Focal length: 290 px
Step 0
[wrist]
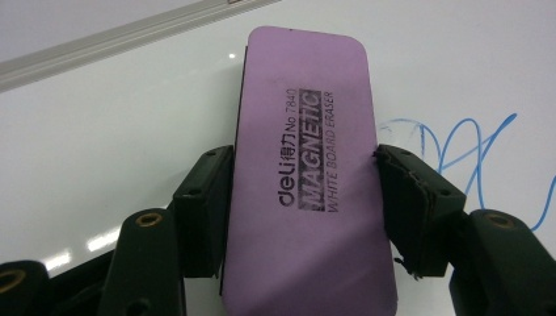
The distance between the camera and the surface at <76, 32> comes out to 6.5 inches.
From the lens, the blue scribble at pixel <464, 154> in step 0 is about 5.3 inches away.
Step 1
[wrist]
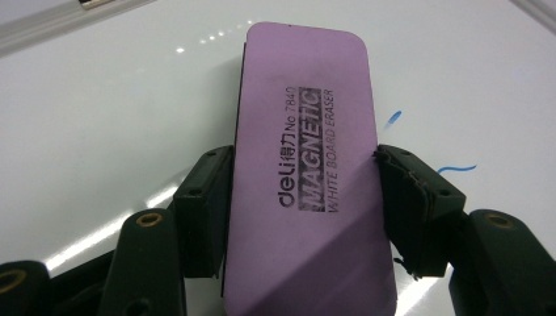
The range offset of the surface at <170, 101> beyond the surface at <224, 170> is 1.9 inches.
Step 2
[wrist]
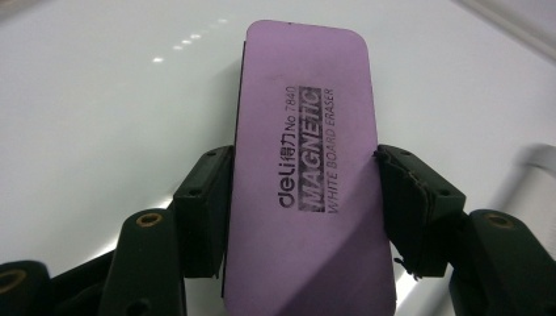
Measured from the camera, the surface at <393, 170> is 3.2 inches away.
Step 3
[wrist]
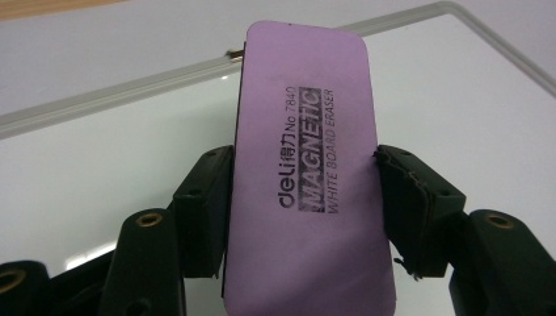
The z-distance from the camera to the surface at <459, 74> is 9.3 inches.
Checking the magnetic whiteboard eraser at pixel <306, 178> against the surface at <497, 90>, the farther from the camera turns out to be the surface at <497, 90>.
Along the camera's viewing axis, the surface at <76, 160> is 6.5 inches out.
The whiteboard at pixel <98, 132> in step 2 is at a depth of 5.1 inches.
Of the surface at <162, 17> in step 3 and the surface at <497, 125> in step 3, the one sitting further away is the surface at <162, 17> in step 3.
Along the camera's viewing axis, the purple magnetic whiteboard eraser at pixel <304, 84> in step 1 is 3.9 inches out.
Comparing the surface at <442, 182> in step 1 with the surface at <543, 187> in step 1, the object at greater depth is the surface at <543, 187> in step 1.
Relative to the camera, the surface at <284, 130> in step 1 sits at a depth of 3.6 inches.
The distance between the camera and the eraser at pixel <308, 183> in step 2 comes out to 3.4 inches.
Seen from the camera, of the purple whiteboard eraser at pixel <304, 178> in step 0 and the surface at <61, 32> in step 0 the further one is the surface at <61, 32> in step 0.
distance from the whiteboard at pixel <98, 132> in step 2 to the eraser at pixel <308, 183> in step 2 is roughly 4.1 inches
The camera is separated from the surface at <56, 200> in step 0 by 4.6 inches.
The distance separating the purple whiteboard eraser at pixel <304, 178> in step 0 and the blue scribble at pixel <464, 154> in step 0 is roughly 3.7 inches.
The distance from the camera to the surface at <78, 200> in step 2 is 4.6 inches.
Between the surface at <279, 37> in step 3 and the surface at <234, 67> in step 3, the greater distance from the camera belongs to the surface at <234, 67> in step 3.
